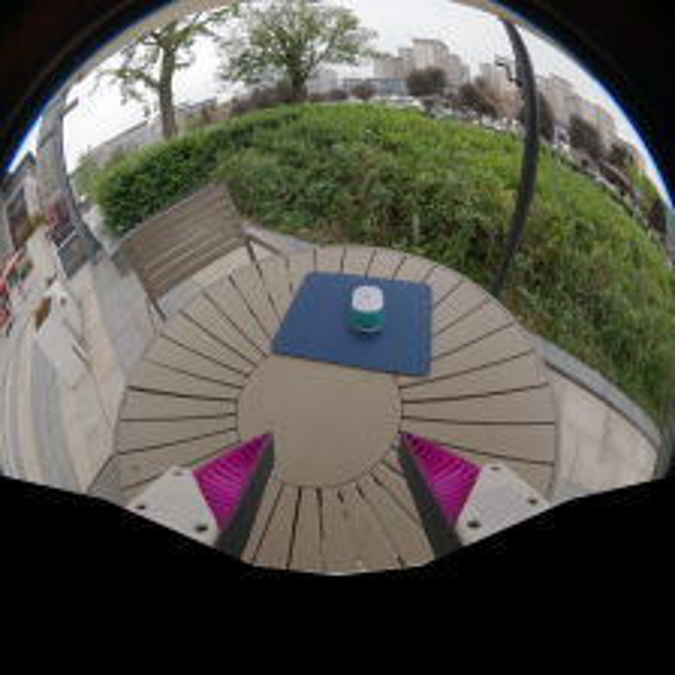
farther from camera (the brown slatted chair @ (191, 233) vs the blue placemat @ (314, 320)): brown slatted chair
